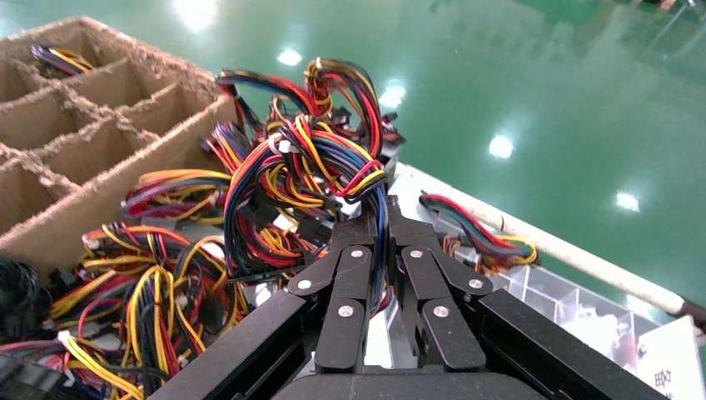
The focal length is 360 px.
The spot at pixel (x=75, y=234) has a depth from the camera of 30.5 centimeters.
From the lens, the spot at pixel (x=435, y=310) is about 8.9 centimeters away.
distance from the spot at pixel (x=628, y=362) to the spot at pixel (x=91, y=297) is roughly 59.2 centimeters
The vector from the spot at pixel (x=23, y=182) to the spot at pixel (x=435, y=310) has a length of 42.6 centimeters.
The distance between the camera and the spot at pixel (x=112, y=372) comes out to 17.9 centimeters.
